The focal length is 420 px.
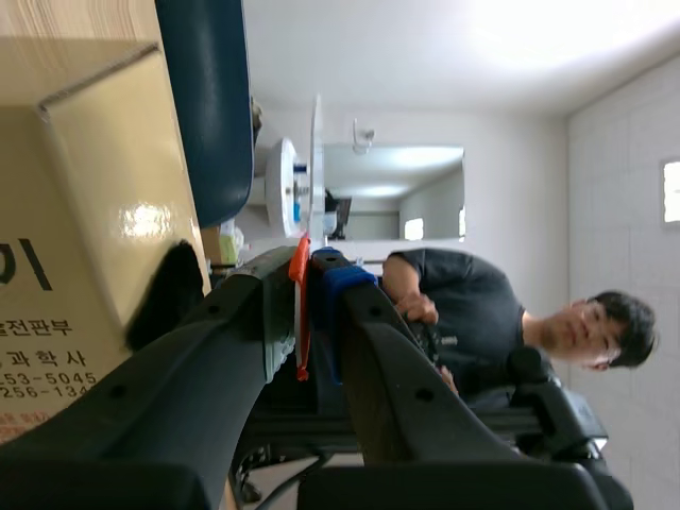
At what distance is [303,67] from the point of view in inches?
84.54

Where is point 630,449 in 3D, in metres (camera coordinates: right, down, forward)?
(1.568, 1.088, 2.259)

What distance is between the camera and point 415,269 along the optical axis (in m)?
1.136

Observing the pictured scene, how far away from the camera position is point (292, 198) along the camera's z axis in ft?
8.633

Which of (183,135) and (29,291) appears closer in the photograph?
(29,291)

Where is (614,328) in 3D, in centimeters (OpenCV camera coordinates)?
(66.3, 18.8, 101.5)

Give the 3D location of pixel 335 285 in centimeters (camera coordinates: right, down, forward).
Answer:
(-0.3, 0.8, 10.3)

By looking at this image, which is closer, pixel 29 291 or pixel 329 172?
pixel 29 291

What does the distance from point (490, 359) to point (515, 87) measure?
6.080ft

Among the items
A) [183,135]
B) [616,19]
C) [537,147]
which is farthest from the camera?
[537,147]

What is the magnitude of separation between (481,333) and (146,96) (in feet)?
3.528

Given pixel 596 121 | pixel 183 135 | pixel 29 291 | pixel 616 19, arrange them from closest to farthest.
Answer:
pixel 29 291 → pixel 183 135 → pixel 616 19 → pixel 596 121

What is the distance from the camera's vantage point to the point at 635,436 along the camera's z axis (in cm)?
222.5

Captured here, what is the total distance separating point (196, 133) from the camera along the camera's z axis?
0.547 m

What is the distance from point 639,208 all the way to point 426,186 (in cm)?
145.1

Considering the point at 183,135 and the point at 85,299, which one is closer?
the point at 85,299

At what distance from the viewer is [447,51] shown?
1974 mm

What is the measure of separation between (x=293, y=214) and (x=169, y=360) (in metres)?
2.616

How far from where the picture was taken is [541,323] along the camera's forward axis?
113.6 centimetres

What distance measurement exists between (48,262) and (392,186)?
323.9 centimetres

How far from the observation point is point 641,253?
216.7cm

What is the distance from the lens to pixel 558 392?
0.899m

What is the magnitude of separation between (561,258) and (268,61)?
218.8cm
